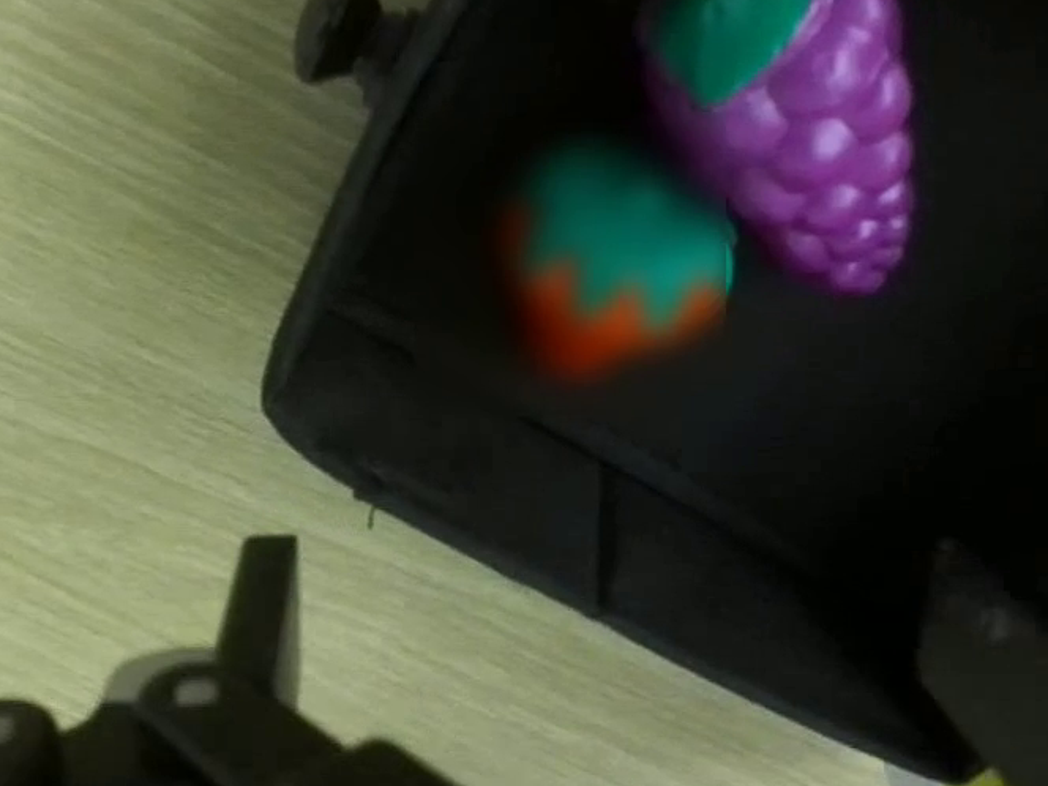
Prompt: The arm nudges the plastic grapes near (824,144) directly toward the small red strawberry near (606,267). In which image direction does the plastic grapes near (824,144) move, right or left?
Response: Left

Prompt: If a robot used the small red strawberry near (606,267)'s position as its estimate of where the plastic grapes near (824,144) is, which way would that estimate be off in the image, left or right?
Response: Left

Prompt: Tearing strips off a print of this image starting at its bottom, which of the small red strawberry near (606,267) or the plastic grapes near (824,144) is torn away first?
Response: The small red strawberry

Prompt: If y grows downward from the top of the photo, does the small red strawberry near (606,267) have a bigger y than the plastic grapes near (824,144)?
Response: Yes

